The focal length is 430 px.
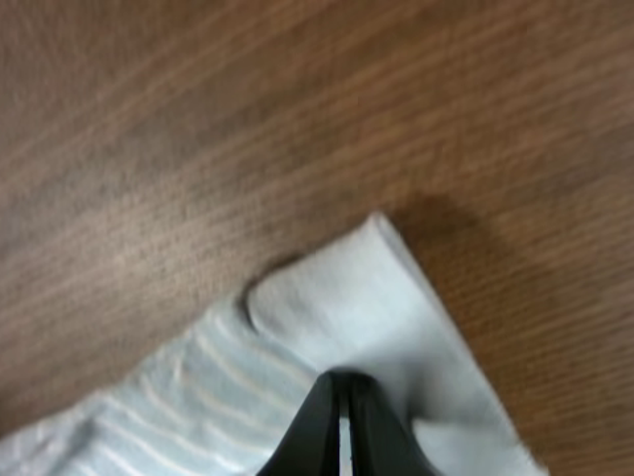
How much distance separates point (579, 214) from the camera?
8.5cm

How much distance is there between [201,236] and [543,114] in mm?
85

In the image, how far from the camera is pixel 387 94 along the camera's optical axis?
9.2 cm

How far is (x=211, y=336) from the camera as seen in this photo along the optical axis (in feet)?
0.379

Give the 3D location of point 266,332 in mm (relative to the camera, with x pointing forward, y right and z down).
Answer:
(109, -13, 24)

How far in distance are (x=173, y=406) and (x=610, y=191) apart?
4.85 inches

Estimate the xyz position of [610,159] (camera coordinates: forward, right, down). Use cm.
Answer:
(8.1, 5.9, -1.6)

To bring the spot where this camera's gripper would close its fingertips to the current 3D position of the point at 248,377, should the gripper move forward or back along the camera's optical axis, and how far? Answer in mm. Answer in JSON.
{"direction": "forward", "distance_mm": 19}

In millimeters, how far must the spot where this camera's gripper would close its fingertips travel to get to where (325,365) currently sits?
13

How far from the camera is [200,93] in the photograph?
10.5cm

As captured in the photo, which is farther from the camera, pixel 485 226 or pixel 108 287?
pixel 108 287

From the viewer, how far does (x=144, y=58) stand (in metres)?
0.107

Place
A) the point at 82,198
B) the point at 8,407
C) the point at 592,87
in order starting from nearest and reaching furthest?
the point at 592,87, the point at 82,198, the point at 8,407

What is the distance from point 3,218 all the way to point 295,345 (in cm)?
9.5

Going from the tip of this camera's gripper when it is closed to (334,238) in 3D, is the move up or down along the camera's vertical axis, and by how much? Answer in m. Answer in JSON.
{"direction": "up", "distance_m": 0.034}

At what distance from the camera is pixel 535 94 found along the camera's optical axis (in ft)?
0.272

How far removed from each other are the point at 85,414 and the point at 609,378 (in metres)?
0.149

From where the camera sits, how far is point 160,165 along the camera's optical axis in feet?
0.369

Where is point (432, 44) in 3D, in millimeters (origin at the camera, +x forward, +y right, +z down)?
(87, 24, -40)

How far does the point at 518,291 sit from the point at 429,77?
0.167 feet

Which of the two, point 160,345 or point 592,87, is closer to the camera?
point 592,87

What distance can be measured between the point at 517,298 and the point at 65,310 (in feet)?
0.415

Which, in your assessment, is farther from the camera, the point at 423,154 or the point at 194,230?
the point at 194,230

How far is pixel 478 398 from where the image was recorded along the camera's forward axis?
9.9 cm

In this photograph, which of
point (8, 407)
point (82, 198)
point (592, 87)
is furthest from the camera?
point (8, 407)

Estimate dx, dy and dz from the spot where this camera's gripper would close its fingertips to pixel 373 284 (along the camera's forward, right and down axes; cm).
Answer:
(0.4, 0.5, -2.4)

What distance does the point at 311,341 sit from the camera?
0.346 ft
